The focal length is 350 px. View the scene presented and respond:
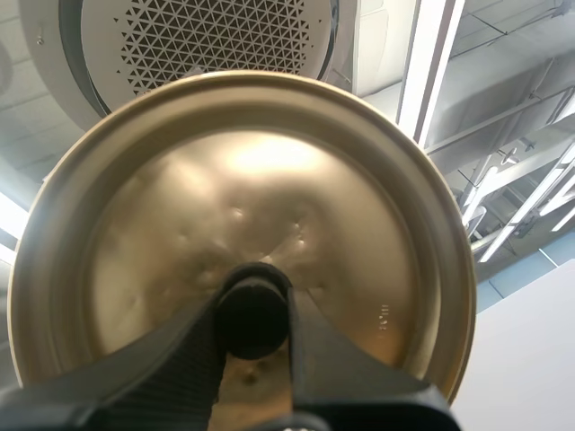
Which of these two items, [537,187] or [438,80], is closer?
[438,80]

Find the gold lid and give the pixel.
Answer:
[242,238]

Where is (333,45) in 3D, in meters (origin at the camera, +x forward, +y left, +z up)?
(1.360, -0.156, 0.662)

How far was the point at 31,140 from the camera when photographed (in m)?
1.475

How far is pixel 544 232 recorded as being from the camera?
477.0cm

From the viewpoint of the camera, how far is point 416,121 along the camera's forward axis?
2067mm

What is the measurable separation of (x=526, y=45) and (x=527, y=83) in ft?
0.893

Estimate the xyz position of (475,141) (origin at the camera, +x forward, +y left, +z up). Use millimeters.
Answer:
(2689, -1408, 566)

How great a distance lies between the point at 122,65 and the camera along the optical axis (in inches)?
41.33

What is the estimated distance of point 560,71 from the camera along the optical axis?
261.3cm

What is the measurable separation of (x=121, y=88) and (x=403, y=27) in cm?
148.0

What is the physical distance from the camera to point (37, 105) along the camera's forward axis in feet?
4.403

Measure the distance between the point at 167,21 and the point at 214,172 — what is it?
3.497ft

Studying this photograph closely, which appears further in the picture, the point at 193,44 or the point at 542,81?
the point at 542,81

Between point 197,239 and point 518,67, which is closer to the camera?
point 197,239

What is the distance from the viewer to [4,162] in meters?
1.505

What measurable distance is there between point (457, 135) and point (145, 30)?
2258 mm

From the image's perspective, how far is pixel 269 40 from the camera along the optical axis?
118.2cm
